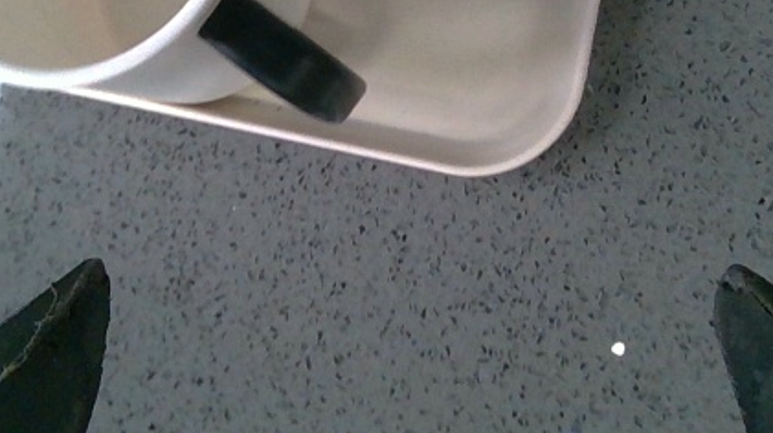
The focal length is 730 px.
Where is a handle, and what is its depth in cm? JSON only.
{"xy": [268, 48], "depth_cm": 17.9}
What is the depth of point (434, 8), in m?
0.245
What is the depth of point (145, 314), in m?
0.257
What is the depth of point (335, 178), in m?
0.247
